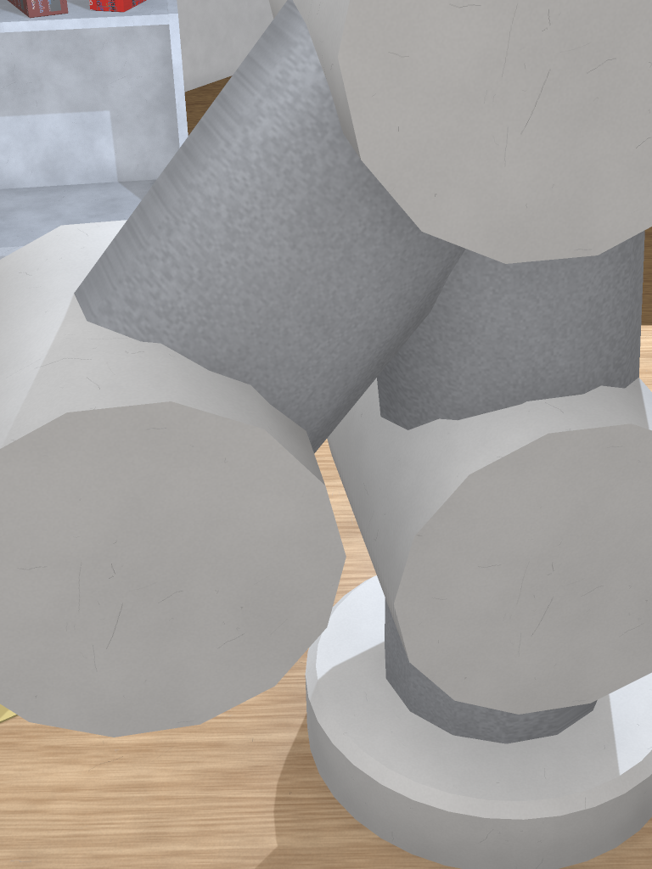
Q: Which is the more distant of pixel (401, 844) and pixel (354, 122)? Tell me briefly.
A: Of the pair pixel (401, 844) and pixel (354, 122), the one farther out is pixel (401, 844).
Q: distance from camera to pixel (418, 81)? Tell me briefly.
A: Pixel (418, 81) lies at roughly 0.264 meters from the camera.
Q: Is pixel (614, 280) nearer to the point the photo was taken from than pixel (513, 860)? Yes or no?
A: yes
